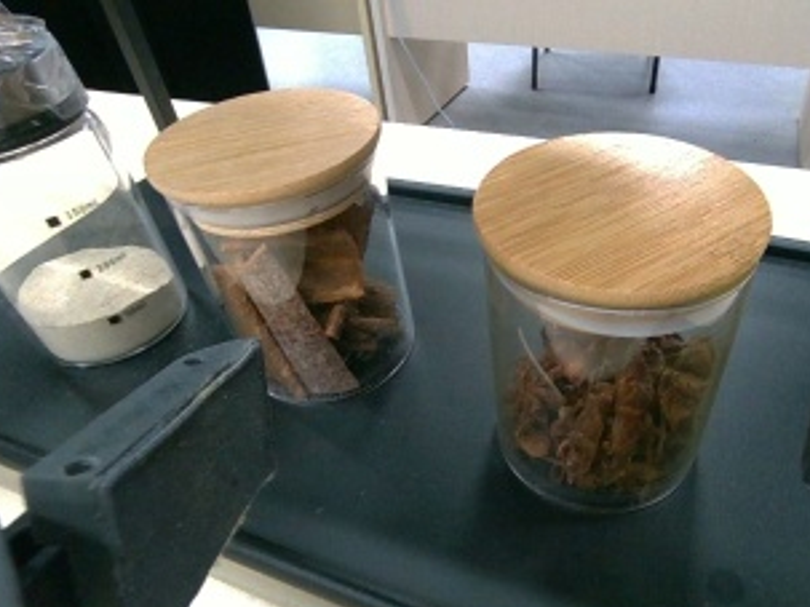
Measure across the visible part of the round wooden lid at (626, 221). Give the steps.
Actual size ≈ 6.5 cm
Opposite edges: (474, 221), (768, 221)
Apparent size = 768 - 474 = 294 px
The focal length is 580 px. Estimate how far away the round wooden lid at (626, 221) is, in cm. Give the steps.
Distance from the camera = focal length × actual size / apparent size = 580 × 6.5 / 294 = 12.8 cm
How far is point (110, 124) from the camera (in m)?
0.434
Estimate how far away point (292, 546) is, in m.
0.166
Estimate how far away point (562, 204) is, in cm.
13.6
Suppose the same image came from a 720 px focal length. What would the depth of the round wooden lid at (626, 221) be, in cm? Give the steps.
Distance from the camera = focal length × actual size / apparent size = 720 × 6.5 / 294 = 15.9 cm
